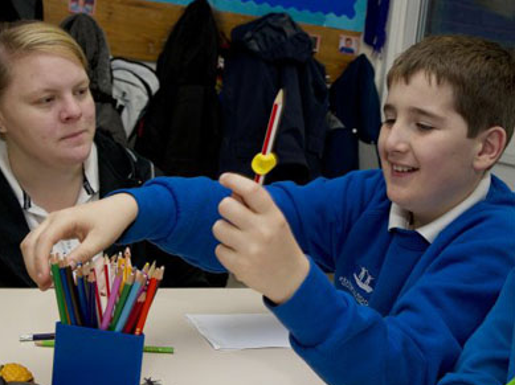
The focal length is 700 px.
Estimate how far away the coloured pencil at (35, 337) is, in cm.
106.8
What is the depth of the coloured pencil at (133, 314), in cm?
79.4
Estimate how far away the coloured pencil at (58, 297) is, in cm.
80.4
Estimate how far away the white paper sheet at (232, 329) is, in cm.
121.2
